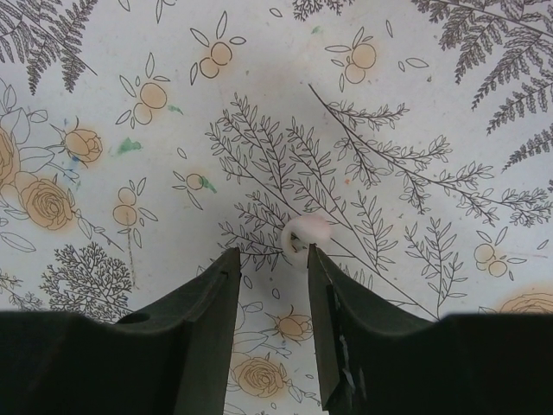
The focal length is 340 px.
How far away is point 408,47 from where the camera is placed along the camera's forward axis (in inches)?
5.45

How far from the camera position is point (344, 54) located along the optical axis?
0.464ft

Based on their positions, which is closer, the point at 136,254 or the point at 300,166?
the point at 300,166

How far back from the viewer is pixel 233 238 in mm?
168

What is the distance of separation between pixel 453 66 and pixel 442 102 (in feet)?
0.05

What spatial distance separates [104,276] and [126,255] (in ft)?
0.06

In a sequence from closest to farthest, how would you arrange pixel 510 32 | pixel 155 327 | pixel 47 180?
pixel 155 327 < pixel 510 32 < pixel 47 180

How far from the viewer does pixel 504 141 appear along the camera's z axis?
0.472 feet

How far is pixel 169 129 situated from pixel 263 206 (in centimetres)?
5.6

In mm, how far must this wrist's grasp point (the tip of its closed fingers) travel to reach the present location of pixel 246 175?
39

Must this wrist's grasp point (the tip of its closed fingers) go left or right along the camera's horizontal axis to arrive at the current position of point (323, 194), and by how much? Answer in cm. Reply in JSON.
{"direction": "right", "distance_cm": 2.3}

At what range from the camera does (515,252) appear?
15.6cm

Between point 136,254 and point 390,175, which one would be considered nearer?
point 390,175

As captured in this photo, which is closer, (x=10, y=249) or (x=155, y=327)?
(x=155, y=327)

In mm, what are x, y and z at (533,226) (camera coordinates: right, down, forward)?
(116, 7, 152)

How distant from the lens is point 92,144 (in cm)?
16.4

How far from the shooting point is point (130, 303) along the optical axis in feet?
0.61

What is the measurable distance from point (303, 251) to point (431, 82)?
93 mm

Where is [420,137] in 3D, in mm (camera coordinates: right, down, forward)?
(62, -32, 147)

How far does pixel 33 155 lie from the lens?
0.552 ft

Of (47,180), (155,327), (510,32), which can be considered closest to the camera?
(155,327)

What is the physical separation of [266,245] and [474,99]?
0.366ft

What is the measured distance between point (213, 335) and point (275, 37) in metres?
0.12

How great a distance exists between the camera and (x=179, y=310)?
8.0 centimetres

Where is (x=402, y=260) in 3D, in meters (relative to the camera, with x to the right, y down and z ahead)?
(0.060, 0.024, 0.163)

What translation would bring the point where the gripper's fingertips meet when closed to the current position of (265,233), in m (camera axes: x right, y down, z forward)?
(-0.004, -0.009, 0.017)

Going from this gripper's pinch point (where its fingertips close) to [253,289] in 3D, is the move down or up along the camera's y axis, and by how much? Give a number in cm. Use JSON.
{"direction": "down", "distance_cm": 2.1}
